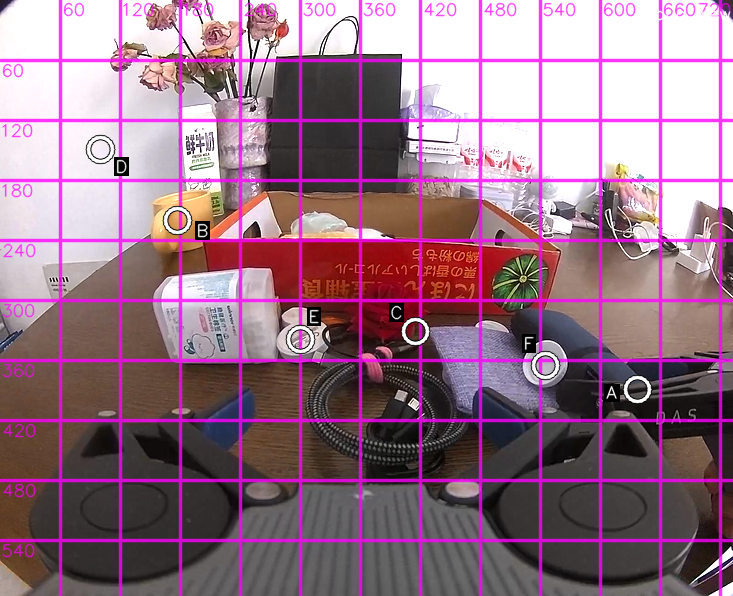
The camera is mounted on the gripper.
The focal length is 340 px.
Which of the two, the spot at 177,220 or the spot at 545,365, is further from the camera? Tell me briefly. The spot at 177,220, by depth.
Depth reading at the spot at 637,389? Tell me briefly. I'd say 0.129 metres.
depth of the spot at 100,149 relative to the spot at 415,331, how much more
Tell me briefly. The spot at 100,149 sits 0.382 metres further back.
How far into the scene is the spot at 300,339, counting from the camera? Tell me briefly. It's roughly 0.249 metres from the lens.
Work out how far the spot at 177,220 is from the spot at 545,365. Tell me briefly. Around 0.469 metres.
